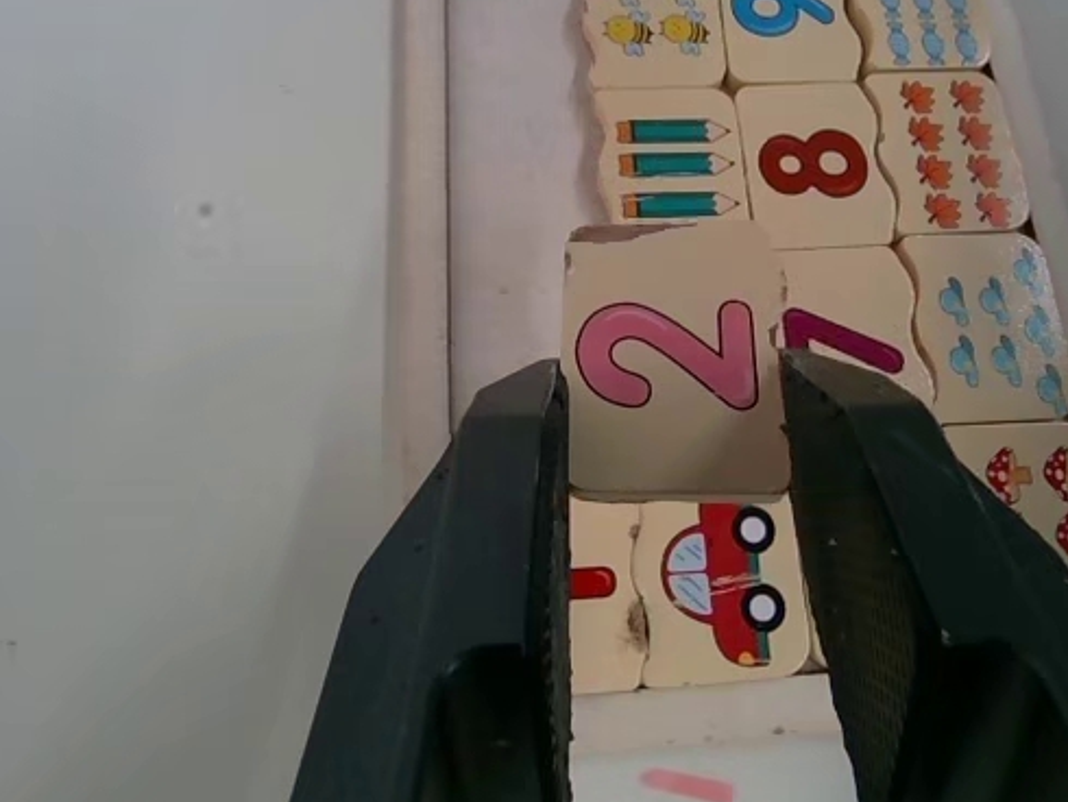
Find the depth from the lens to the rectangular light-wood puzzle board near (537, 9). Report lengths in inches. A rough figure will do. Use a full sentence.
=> The rectangular light-wood puzzle board near (537, 9) appears at a camera distance of 7 inches.
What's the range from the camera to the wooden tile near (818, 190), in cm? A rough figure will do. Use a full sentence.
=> Relative to the camera, the wooden tile near (818, 190) sits at a depth of 16 centimeters.
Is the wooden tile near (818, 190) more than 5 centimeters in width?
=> no
